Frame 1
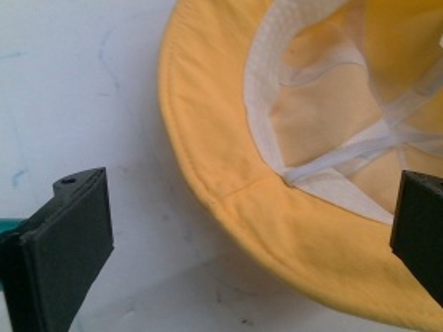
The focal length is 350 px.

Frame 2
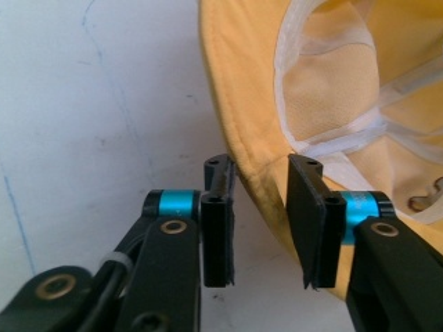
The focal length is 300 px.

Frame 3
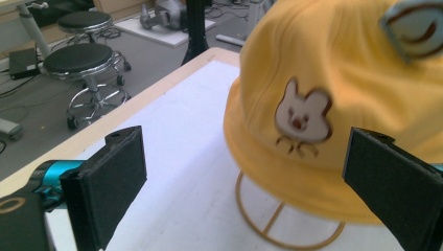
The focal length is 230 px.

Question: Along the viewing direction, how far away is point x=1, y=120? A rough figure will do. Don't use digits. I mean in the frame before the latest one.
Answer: Thirteen centimetres

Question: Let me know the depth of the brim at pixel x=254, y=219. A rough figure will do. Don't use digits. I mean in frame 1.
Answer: Thirteen centimetres

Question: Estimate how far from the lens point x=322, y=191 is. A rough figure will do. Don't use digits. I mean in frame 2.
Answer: Eight centimetres

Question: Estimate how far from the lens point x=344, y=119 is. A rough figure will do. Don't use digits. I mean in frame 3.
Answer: Fifteen centimetres

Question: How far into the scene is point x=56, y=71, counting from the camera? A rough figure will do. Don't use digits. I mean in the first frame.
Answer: Eighteen centimetres

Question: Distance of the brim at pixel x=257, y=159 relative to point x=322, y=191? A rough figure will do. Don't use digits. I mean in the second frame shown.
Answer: Four centimetres

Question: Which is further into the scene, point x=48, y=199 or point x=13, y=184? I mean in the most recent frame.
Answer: Point x=13, y=184

